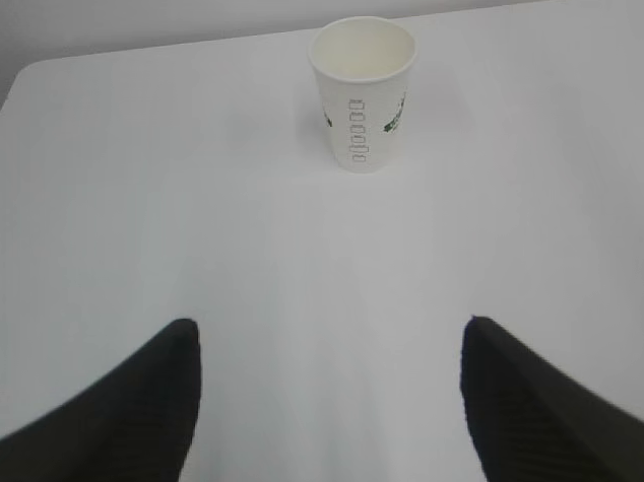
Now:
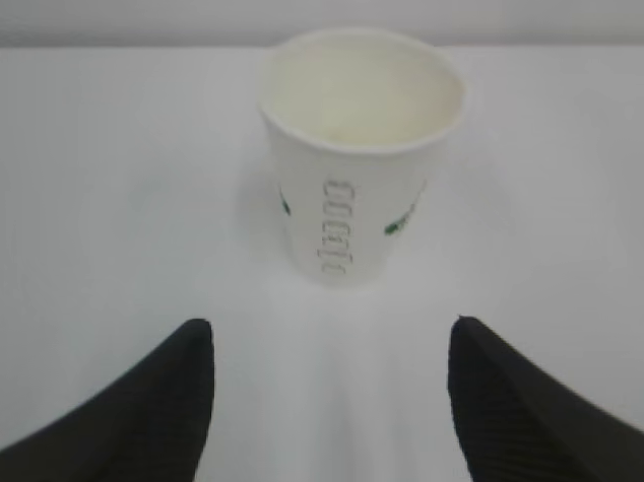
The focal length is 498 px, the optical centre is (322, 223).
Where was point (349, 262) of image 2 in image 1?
[367, 151]
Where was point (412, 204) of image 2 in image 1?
[397, 112]
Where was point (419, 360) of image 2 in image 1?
[410, 202]
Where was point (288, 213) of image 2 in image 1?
[330, 125]
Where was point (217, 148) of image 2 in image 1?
[280, 102]
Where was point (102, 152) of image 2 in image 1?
[210, 111]
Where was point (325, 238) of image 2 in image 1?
[352, 137]
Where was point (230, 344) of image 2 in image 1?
[305, 203]
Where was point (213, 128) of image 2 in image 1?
[275, 90]
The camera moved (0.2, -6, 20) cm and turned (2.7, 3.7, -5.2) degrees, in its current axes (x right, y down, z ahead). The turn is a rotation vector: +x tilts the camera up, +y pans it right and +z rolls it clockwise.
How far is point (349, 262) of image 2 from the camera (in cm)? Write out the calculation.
Match in image 1: (367, 151)
Lens distortion: small
With the camera's turn undone = (367, 151) rotated by (-2.7, -3.7, 5.2) degrees = (340, 178)
Disparity in y = 178 - 262 = -84 px
Pixels from centre = 178 - 223 = -45 px
Depth = (focal length · move down - pixels from centre · move ahead) / disparity = (498 · (-6) - (-45) · 20) / (-84) = (-2988 - (-900)) / (-84) = -2088 / (-84) = 24.9 cm
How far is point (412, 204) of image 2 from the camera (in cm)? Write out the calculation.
Match in image 1: (397, 112)
Lens distortion: small
With the camera's turn undone = (397, 112) rotated by (-2.7, -3.7, 5.2) degrees = (372, 143)
Disparity in y = 143 - 204 = -61 px
Pixels from centre = 143 - 223 = -80 px
Depth = (focal length · move down - pixels from centre · move ahead) / disparity = (498 · (-6) - (-80) · 20) / (-61) = (-2988 - (-1600)) / (-61) = -1388 / (-61) = 22.8 cm
